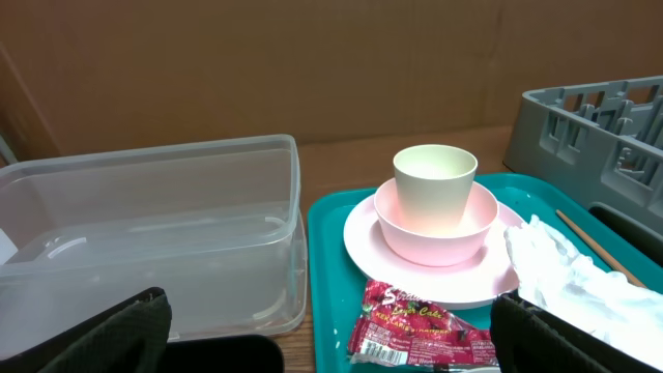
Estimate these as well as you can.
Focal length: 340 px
If the photo is trimmed a little at a time from the top, which of the red wrapper or the cup gets cut off first?

the cup

If the gripper swept sideways toward the cup, which of its sides, right or left, would the gripper reach last, as seen from the camera?

right

Is the pixel column number of the cup lower than that of the image's centre column?

no

